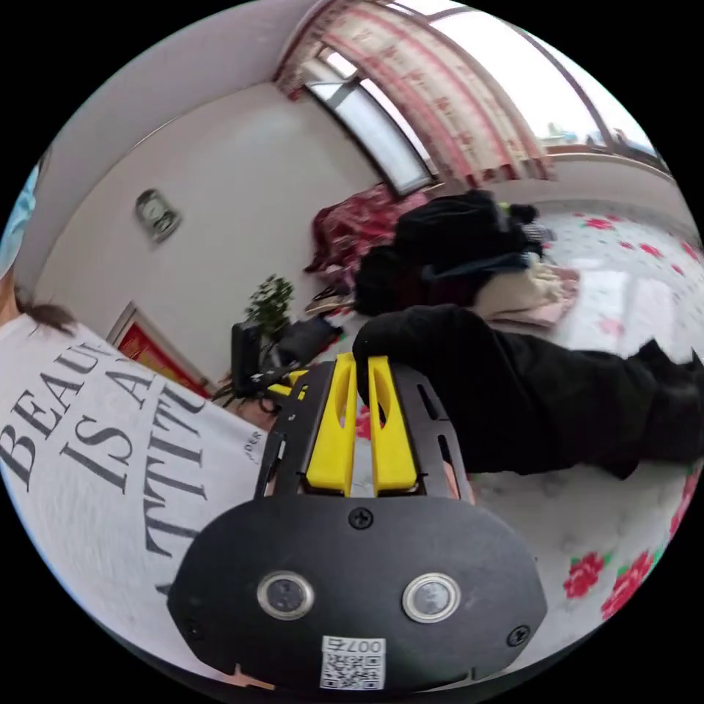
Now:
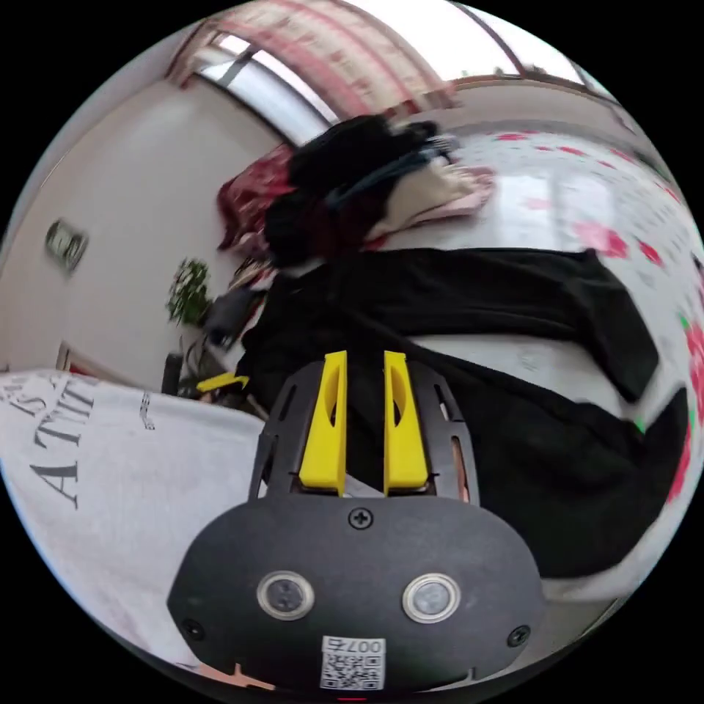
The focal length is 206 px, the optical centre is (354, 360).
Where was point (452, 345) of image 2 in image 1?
hidden
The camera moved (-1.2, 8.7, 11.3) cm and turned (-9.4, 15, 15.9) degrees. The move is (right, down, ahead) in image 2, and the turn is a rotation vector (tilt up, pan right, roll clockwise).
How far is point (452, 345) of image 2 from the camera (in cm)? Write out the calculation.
Same point in image 1: hidden, so can't triangulate
Estimated depth ≈ 39.6 cm
